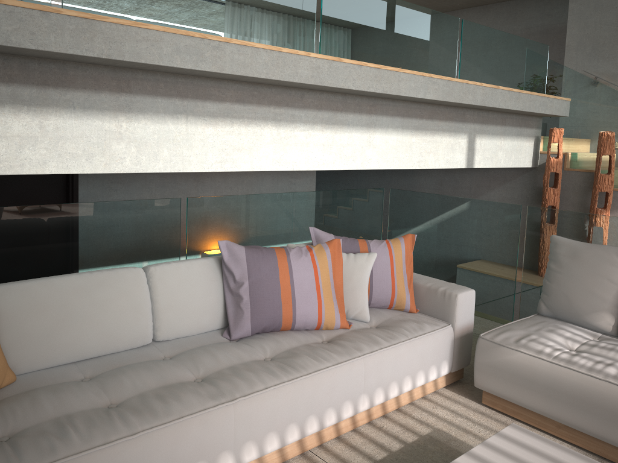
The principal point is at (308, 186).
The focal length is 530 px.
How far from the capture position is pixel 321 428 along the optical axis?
2.43 metres

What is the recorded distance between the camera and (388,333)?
2859 millimetres

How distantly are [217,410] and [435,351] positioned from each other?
1387 mm

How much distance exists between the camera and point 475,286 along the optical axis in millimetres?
4470

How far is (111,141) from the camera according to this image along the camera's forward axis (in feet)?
9.46

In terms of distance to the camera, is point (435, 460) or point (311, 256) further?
point (311, 256)

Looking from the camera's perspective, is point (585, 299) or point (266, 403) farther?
point (585, 299)

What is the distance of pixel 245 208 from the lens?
4120mm

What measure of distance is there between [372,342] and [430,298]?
64 centimetres

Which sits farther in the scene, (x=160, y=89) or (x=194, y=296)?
(x=160, y=89)

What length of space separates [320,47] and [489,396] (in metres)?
2.42

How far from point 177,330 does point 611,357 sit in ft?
7.14

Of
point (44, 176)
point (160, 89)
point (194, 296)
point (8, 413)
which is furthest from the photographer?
point (44, 176)

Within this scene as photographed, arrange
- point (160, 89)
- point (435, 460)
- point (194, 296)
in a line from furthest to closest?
point (160, 89) → point (194, 296) → point (435, 460)

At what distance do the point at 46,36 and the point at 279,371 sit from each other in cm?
180

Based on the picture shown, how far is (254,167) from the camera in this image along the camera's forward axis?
3.52 meters

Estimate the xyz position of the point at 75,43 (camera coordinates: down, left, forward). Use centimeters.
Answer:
(-66, 107, 244)

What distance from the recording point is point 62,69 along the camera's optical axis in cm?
269

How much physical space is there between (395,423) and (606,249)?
1586mm

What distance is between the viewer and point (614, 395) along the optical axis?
2386 millimetres

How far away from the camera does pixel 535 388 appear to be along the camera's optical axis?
105 inches

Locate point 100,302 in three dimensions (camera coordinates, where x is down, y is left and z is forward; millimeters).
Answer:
(533, 960, 2457)

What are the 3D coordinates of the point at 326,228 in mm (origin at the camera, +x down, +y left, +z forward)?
(366, -157, 4706)
